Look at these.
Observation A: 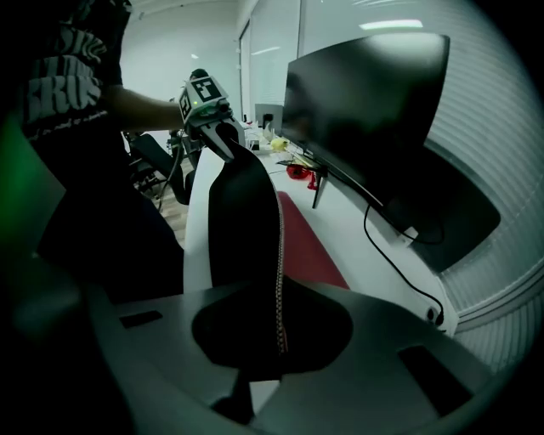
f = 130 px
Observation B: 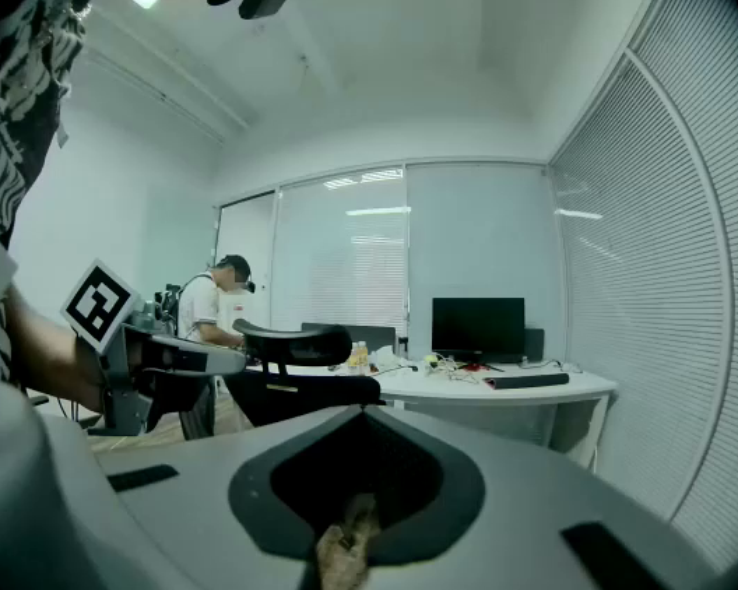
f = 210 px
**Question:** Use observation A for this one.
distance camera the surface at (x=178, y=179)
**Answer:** From where the picture was taken, the surface at (x=178, y=179) is about 0.908 metres away.

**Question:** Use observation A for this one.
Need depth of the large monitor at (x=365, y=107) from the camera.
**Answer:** Looking through the camera, the large monitor at (x=365, y=107) is about 0.194 metres away.

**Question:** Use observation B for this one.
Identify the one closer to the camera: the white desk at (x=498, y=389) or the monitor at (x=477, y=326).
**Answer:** In the comparison between the white desk at (x=498, y=389) and the monitor at (x=477, y=326), the closer to the camera is the white desk.

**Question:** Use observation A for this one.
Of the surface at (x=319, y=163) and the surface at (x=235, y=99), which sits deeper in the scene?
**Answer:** As for the surface at (x=319, y=163) and the surface at (x=235, y=99), the farther away is the surface at (x=235, y=99).

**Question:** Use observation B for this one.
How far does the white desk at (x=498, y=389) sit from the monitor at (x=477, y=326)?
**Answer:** A string stretched from the monitor at (x=477, y=326) to the white desk at (x=498, y=389) would measure 0.489 metres.

